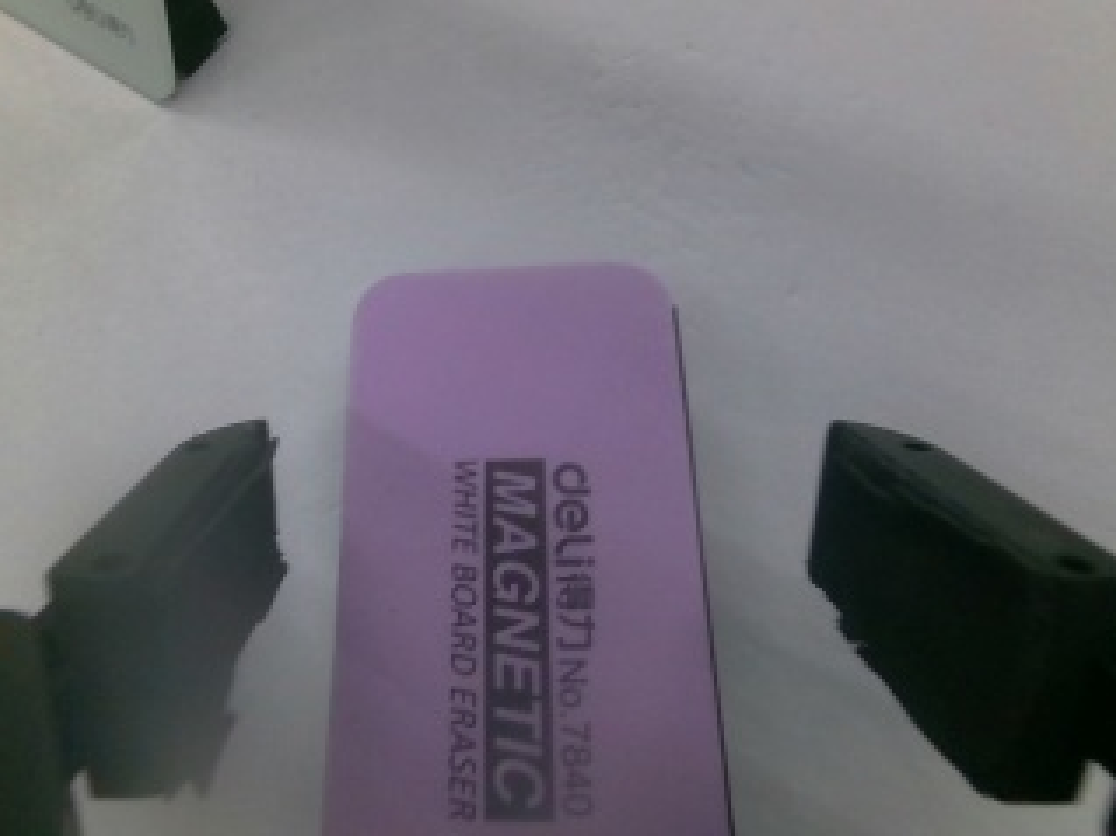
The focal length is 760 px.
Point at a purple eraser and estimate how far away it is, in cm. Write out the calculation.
Location: (523, 701)
Edges: (344, 550), (697, 550)
Size in the image = 697 - 344 = 353 px
Real size: about 4.9 cm
Distance = focal length * real size / size in the image = 760 * 4.9 / 353 = 10.5 cm
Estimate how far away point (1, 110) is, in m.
0.179
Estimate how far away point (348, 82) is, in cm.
17.4
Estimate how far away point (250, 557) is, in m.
0.087
